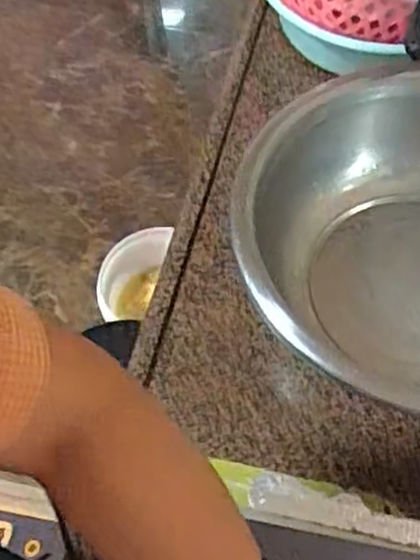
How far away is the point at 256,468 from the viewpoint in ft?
2.085

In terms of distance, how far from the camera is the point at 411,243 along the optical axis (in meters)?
0.759

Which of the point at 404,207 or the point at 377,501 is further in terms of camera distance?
the point at 404,207

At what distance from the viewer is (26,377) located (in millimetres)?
340

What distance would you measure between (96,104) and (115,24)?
0.315m

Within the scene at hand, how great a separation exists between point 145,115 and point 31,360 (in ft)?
5.477

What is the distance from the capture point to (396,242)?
76.0 cm

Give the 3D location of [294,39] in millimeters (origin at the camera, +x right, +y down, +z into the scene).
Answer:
(109, -303, 891)

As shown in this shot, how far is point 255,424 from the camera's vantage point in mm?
660

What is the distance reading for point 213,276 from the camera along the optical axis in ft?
2.469

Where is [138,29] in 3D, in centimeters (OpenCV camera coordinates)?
(-20.0, -72.7, 211.6)

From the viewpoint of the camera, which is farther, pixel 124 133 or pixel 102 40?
pixel 102 40

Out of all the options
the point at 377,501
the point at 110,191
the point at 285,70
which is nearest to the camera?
the point at 377,501

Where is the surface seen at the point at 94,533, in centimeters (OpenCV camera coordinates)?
(-6.2, 13.8, 38.3)

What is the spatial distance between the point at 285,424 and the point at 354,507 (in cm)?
10.1

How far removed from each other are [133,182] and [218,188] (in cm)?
103.0

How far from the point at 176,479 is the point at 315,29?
1.987 feet

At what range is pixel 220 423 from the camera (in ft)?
2.176

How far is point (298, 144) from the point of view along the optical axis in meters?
0.721

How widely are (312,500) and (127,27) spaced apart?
1.805 meters

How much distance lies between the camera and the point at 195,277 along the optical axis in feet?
2.469

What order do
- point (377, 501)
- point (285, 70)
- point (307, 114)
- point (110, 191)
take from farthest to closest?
point (110, 191) → point (285, 70) → point (307, 114) → point (377, 501)
